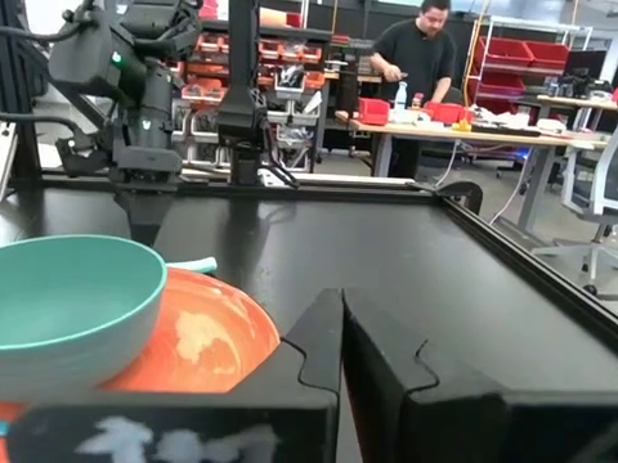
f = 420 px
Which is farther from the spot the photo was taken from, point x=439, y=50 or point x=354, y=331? point x=439, y=50
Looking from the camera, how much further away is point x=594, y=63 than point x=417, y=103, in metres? about 1.09 m
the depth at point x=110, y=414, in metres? about 0.03 m
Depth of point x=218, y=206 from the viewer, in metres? about 0.65 m
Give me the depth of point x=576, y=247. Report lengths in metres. about 2.35 m
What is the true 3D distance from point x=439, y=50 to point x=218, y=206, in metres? about 2.09 m
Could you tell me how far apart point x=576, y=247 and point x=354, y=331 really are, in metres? about 2.72 m
